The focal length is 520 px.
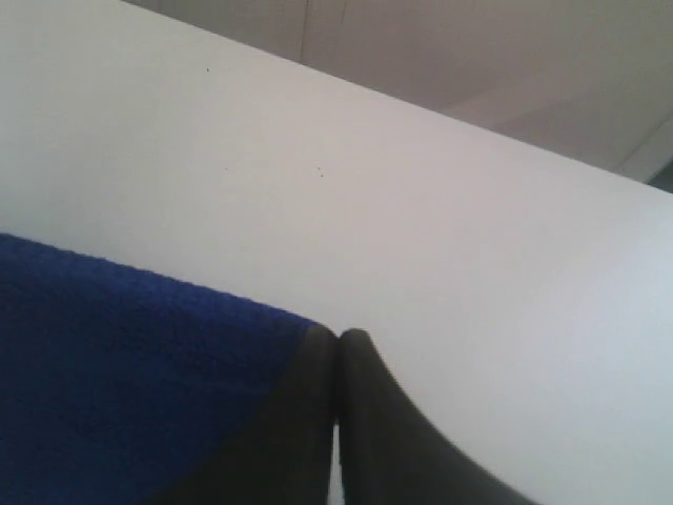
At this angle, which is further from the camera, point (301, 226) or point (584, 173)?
point (584, 173)

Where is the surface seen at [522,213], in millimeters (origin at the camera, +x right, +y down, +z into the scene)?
(128, -13, 355)

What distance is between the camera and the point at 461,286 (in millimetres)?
318

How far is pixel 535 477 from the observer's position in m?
0.267

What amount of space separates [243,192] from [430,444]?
0.892 ft

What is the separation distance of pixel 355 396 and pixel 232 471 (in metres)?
0.027

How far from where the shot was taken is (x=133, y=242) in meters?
0.299

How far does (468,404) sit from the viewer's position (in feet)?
0.922

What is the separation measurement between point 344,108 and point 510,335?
0.194 m

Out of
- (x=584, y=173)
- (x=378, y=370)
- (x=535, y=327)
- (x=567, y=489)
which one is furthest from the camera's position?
(x=584, y=173)

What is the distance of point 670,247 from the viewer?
359 mm

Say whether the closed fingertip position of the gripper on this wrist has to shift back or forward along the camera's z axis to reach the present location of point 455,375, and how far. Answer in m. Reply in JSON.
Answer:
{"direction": "forward", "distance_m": 0.168}

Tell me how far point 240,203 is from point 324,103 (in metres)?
0.108

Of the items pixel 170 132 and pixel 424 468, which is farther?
pixel 170 132

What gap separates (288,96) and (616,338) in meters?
0.269

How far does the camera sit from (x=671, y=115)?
20.49 inches

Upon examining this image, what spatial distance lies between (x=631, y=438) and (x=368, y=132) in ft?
0.807

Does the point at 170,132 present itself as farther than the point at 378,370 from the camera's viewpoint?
Yes

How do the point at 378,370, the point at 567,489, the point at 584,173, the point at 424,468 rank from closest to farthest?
the point at 424,468
the point at 378,370
the point at 567,489
the point at 584,173

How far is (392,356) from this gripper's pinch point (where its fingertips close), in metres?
0.175

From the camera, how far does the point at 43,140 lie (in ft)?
1.068

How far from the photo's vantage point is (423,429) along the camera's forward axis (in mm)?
77

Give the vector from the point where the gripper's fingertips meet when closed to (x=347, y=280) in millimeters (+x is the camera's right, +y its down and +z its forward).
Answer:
(8, -3, 188)

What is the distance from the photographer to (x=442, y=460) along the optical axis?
0.069 meters

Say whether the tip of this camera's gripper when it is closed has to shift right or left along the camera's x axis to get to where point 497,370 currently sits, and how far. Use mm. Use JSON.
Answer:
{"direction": "right", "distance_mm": 92}

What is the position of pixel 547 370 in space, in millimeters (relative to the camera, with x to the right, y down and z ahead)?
(121, 80, 298)

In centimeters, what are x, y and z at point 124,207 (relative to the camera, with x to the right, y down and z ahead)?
(-12.5, -1.4, 31.0)
